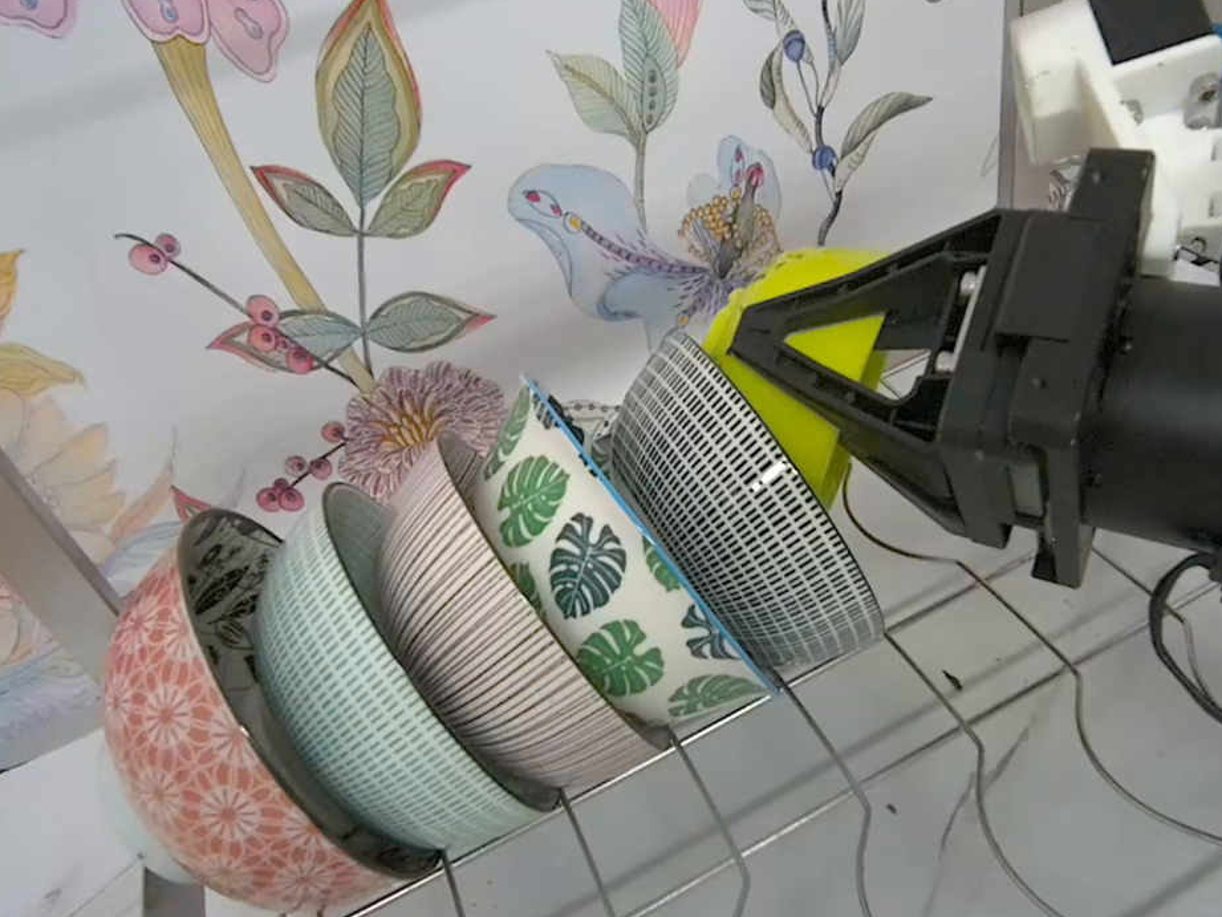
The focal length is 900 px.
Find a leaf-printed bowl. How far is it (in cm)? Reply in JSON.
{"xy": [569, 535], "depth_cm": 23.2}
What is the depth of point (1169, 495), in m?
0.193
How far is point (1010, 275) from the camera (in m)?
0.201
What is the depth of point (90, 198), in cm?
35.5
